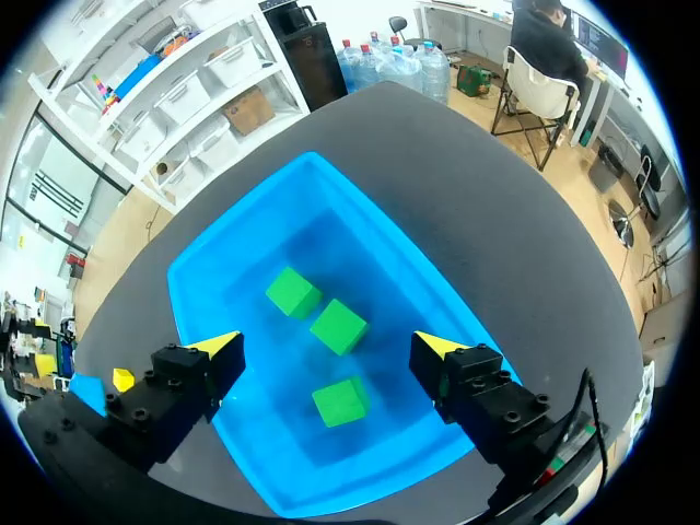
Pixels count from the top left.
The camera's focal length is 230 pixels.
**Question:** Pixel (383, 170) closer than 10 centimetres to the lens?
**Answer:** no

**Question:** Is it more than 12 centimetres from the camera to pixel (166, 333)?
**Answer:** yes

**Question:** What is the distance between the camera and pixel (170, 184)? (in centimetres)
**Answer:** 108 centimetres, roughly.

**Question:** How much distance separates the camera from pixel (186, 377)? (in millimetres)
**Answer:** I'd estimate 58 millimetres.

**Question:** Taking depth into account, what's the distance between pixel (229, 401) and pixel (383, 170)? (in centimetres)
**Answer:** Around 26 centimetres.

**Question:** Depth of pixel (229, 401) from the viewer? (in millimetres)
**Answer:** 139 millimetres.

